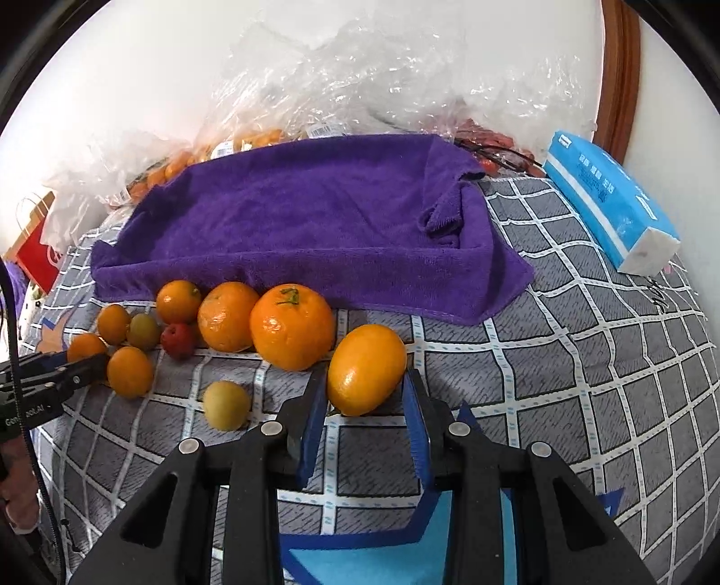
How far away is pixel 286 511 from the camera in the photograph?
9.5 cm

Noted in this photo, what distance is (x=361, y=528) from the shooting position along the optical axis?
3.52 inches

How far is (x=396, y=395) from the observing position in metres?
0.127

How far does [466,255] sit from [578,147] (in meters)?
0.204

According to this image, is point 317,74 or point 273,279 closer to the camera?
point 273,279

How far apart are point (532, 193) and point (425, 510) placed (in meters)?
0.273

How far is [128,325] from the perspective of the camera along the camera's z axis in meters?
0.147

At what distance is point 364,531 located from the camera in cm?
8.8

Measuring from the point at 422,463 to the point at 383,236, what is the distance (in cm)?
15.9

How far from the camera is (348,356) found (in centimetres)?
11.0

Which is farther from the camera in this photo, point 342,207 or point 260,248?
point 342,207

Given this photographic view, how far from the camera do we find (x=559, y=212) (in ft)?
0.647

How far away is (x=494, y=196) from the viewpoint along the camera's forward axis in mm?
230

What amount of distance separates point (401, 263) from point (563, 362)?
0.337 feet

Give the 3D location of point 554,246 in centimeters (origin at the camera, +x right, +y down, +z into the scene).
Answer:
(14.9, -4.7, 17.9)

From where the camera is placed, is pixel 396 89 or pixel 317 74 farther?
pixel 317 74

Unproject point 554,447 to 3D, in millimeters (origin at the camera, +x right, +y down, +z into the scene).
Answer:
(90, 67, 97)

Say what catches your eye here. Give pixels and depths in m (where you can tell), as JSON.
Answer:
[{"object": "red paper bag", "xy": [38, 257]}, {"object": "grey checked cloth", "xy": [585, 360], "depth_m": 0.116}, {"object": "blue tissue pack", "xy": [607, 203]}]
